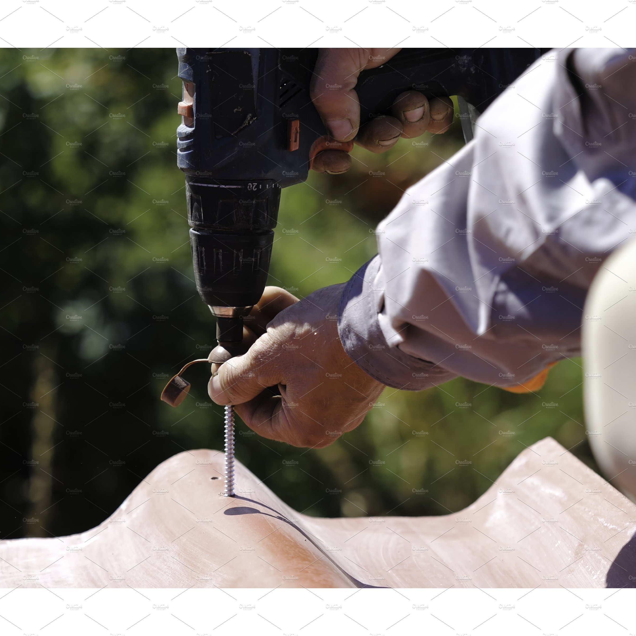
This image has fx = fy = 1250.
Q: How wide is the cordless drill at pixel (279,143), so I know how far to open the claw, in m? Format: JSON
A: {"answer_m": 0.073}
